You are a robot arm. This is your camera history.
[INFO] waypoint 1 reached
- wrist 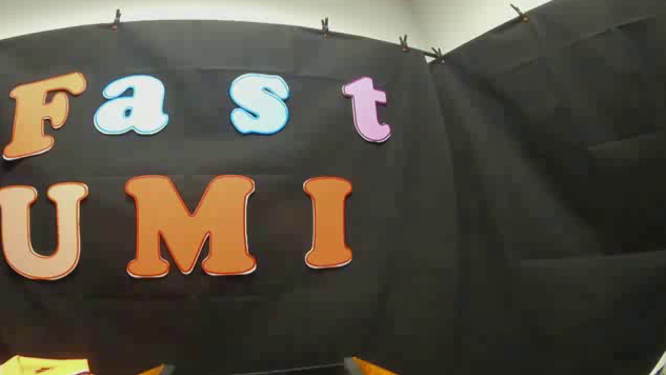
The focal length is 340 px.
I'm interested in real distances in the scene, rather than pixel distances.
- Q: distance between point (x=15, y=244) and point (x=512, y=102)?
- Around 181.2 cm
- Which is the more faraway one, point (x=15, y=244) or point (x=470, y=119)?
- Point (x=470, y=119)
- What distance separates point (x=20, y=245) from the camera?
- Around 66.7 cm
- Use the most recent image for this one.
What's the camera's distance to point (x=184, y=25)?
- Around 108.8 cm
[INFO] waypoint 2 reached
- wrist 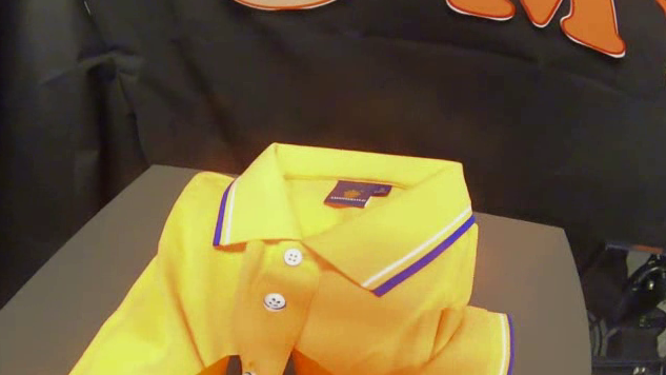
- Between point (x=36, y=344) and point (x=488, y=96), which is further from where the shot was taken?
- Point (x=488, y=96)
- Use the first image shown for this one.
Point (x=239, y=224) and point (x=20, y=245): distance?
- Around 70.5 cm
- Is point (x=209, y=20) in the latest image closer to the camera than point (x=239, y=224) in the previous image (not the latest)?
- Yep
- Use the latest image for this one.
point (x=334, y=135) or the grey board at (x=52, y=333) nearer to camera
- The grey board at (x=52, y=333)
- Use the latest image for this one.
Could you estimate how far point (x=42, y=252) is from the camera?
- Around 54.4 cm
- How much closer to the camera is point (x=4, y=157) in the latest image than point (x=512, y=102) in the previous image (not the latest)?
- 71.2 cm
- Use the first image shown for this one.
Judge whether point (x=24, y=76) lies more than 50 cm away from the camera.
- Yep
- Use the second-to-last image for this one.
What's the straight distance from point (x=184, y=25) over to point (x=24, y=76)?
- Around 65.4 cm
